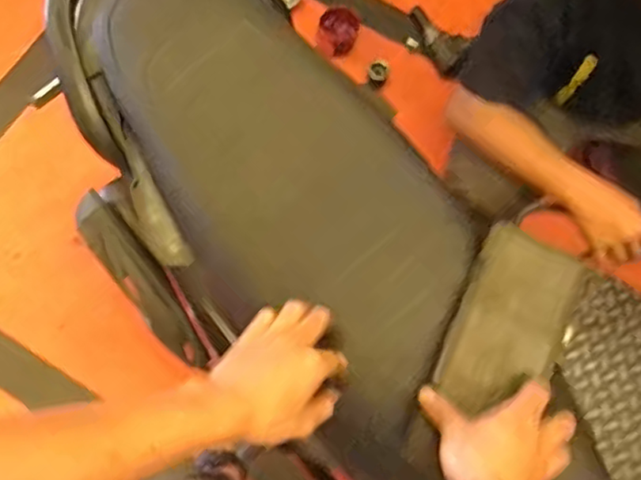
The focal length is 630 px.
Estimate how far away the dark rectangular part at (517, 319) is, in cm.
59.7
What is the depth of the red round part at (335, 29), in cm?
160.1
